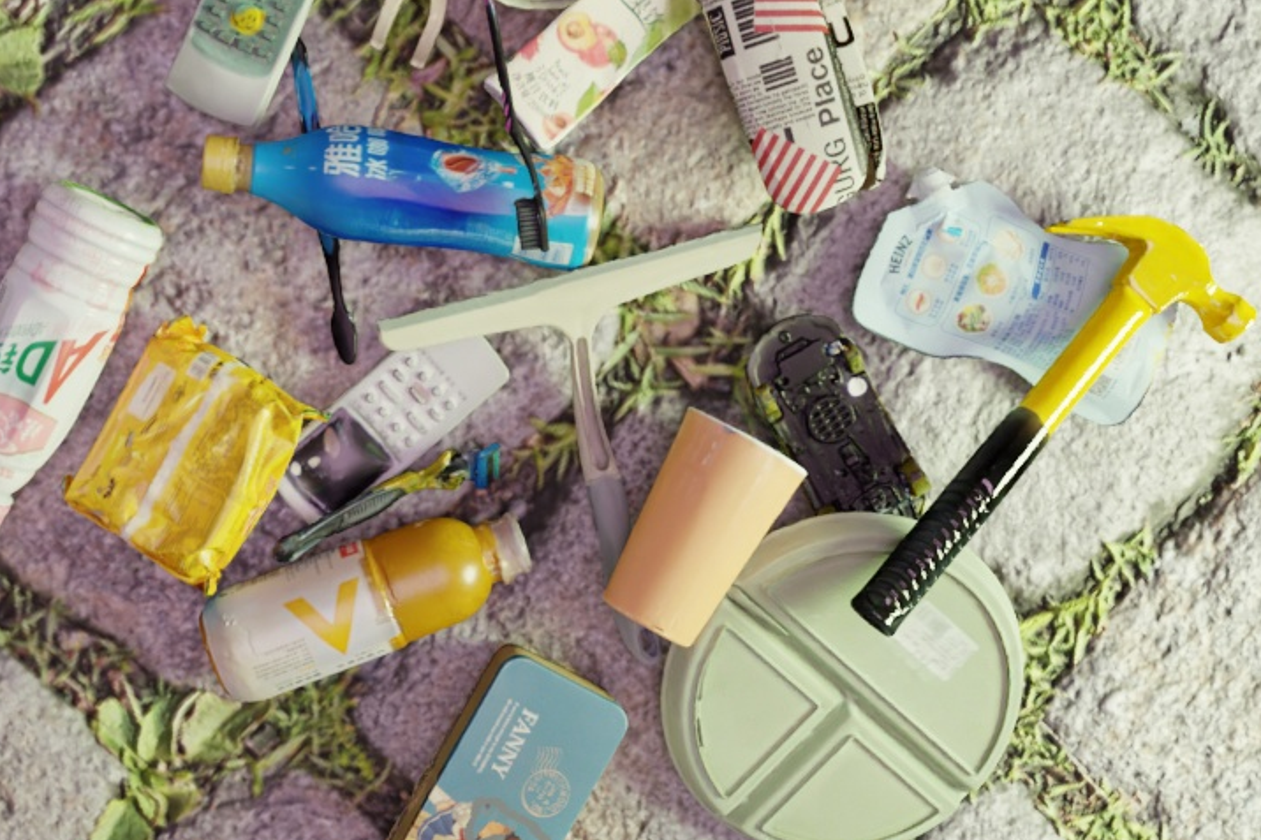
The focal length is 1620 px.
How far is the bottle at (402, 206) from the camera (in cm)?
90.3
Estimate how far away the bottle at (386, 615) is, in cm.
93.3
